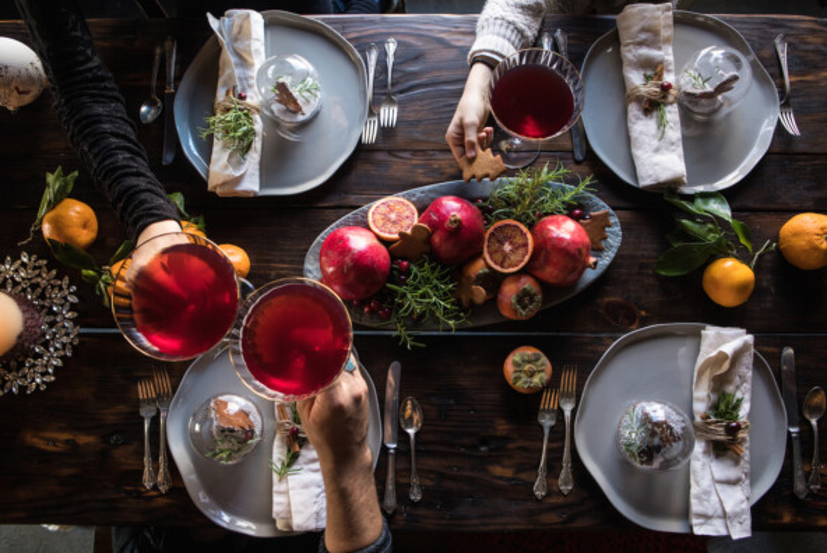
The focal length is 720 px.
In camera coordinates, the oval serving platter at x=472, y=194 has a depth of 103 cm.
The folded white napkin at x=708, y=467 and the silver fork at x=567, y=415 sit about 20 cm from each other.
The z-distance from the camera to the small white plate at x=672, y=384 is 100 cm.
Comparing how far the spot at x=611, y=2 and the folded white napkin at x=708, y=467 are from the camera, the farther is the spot at x=611, y=2.
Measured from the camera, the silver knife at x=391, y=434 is 99 cm away.
